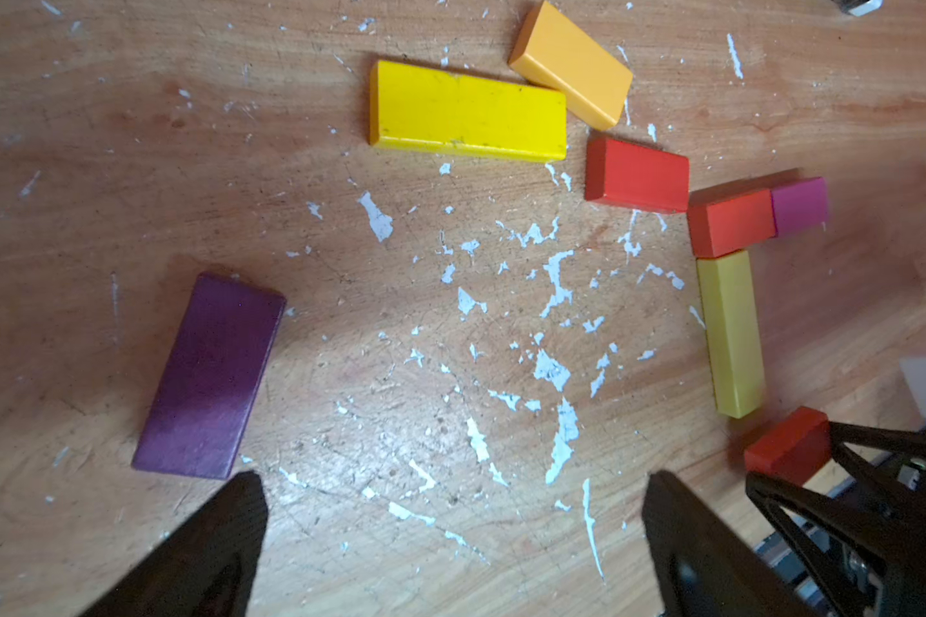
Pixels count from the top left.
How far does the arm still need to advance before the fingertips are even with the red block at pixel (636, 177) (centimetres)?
I'd say 14.8 cm.
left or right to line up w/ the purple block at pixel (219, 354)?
I'd say left.
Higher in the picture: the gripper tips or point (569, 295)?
Point (569, 295) is higher in the picture.
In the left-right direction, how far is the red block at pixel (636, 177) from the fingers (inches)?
From here, 3.7 in right.
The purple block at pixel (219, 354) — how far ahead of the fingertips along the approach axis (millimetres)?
Approximately 50 mm.
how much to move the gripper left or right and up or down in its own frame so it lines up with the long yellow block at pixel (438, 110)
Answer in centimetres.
Go 0.5 cm left and 5.5 cm up.
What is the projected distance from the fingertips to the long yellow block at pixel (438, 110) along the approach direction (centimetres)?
Approx. 11.8 cm.
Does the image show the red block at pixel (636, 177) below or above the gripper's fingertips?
The red block at pixel (636, 177) appears above the gripper's fingertips in the image.
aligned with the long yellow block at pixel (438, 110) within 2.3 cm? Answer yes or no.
No
